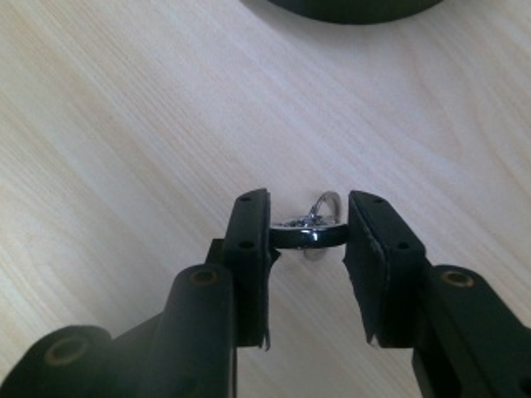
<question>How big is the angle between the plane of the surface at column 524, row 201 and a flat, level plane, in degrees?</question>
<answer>0 deg.</answer>
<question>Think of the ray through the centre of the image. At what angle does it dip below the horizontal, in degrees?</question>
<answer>88 deg.</answer>
